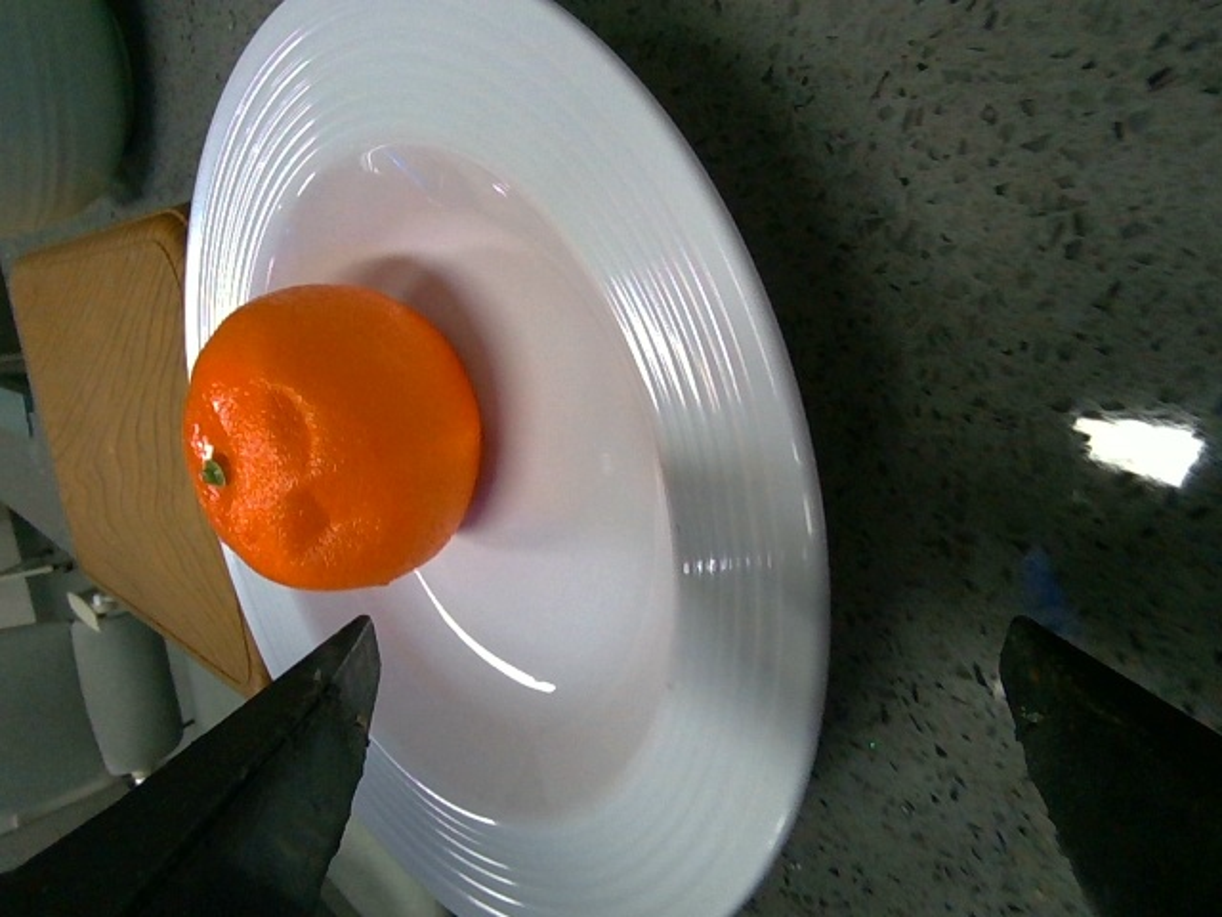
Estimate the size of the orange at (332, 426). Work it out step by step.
True span ≈ 6.7 cm
Edges: (332, 287), (332, 589)
Apparent span = 589 - 287 = 302 px
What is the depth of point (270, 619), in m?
0.240
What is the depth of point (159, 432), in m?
0.328
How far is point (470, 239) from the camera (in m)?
0.169
